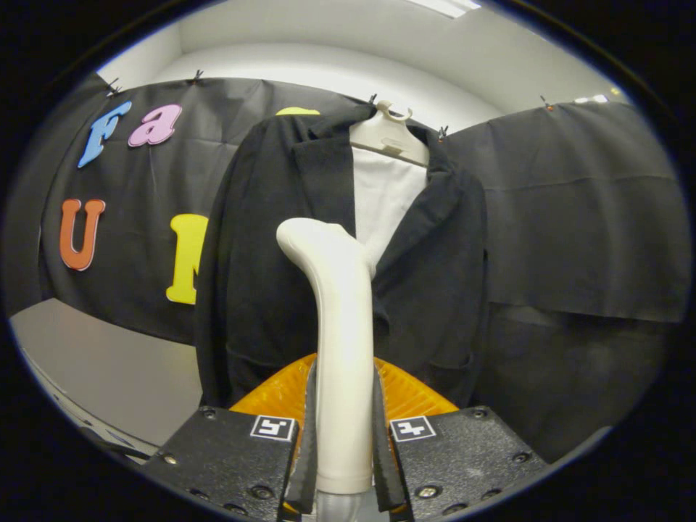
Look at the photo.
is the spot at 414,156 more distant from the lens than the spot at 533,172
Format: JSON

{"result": false}

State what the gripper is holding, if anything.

The gripper is holding an off-white, handle-shaped object with a bent top end.

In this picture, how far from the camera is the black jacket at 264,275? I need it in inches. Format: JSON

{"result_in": 8.9}

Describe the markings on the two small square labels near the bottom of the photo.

Each label has a black-and-white blocky pattern, like a fiducial marker.

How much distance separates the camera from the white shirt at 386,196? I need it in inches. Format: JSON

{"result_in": 11.1}

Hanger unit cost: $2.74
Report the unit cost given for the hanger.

$2.74

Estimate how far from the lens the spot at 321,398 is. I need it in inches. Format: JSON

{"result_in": 3.5}

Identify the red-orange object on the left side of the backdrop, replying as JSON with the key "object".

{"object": "letter U"}

